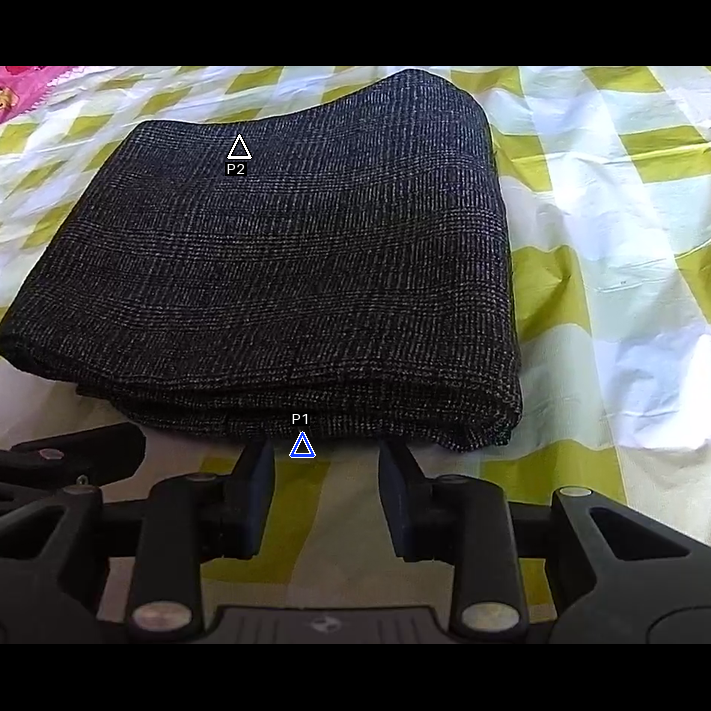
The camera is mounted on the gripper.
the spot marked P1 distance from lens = 0.206 m
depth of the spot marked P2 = 0.295 m
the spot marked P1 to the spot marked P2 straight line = 0.181 m
